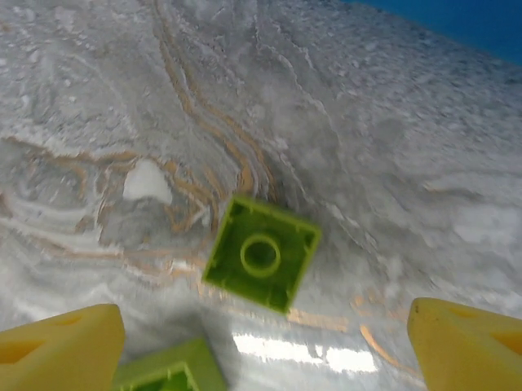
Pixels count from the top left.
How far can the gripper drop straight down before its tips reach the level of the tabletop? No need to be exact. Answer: 36 mm.
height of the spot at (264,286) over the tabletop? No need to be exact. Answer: 16 mm.
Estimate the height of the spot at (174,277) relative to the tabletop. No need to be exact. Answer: 0 mm.
